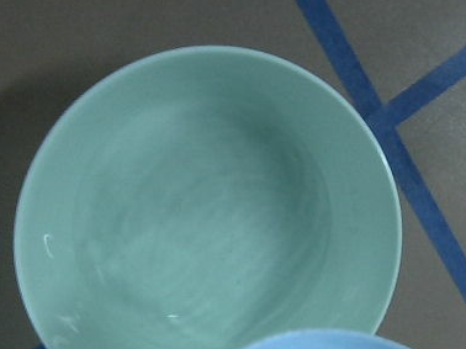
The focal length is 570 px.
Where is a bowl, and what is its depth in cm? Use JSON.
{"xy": [210, 207], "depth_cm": 21.2}
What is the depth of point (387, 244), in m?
0.190
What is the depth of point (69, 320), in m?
0.187
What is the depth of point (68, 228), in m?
0.193
